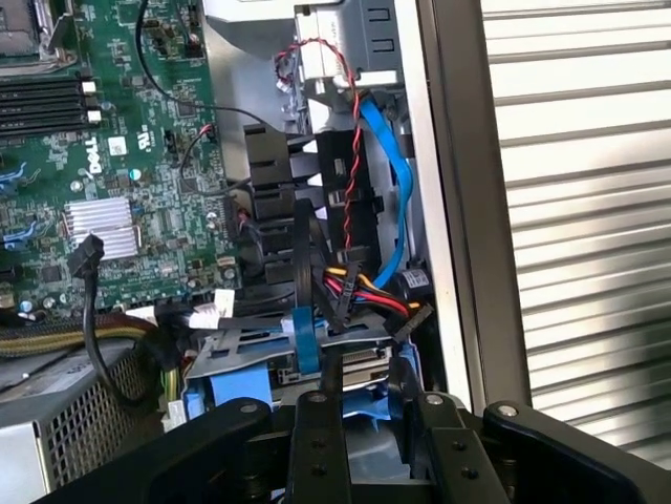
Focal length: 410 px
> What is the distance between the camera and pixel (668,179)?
16.6 inches from the camera.
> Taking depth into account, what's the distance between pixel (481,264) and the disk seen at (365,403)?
It's about 4.1 inches.
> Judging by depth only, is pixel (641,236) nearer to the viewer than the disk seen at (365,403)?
no
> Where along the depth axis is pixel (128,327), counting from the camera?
About 9.8 inches from the camera.
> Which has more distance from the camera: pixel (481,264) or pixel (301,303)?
Pixel (481,264) lies farther out.
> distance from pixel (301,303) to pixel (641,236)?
Approximately 16.3 inches.
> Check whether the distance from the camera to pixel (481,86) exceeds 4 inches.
yes
